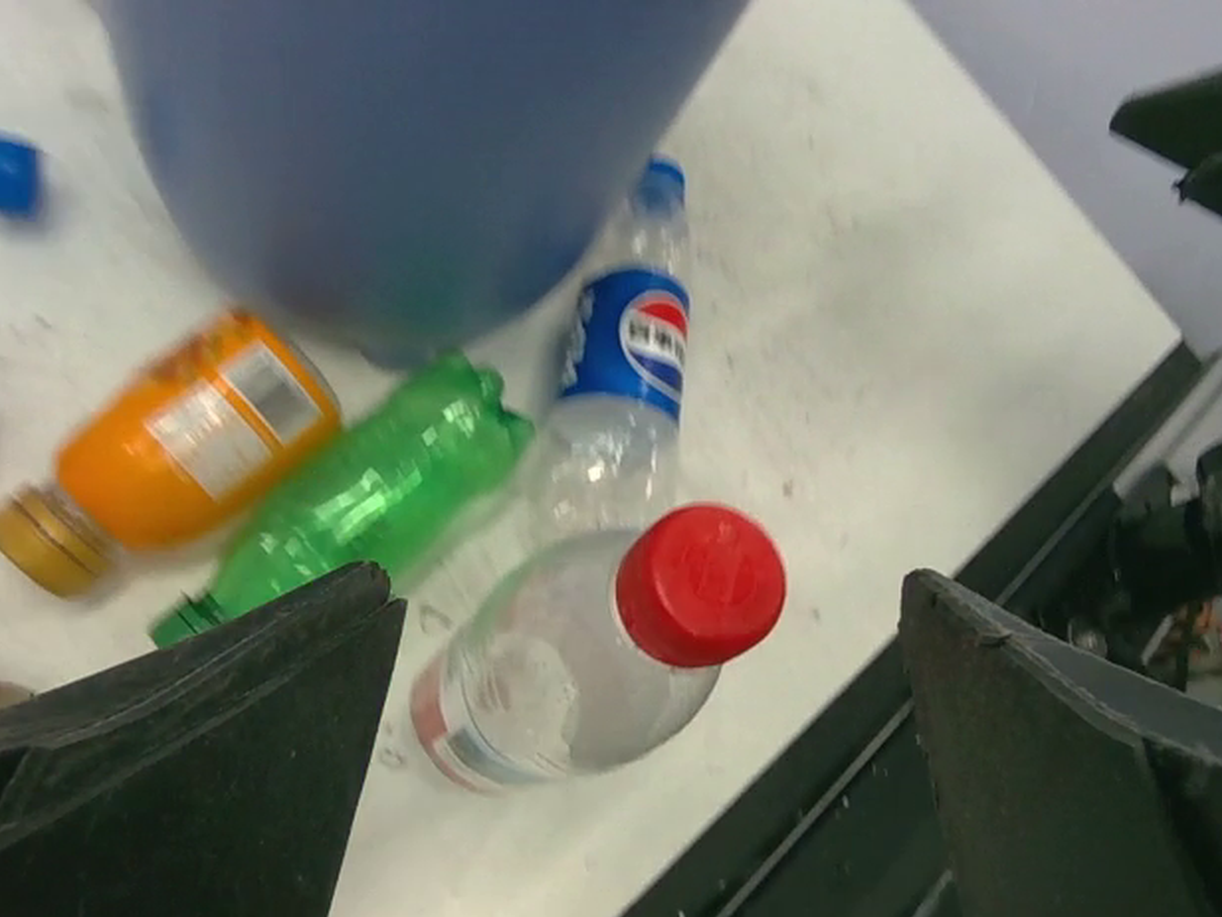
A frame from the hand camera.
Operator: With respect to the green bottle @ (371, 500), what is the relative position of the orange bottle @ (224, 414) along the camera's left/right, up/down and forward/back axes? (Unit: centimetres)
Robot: 4.5 left, 3.1 up, 2.3 back
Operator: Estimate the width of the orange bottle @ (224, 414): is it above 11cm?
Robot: No
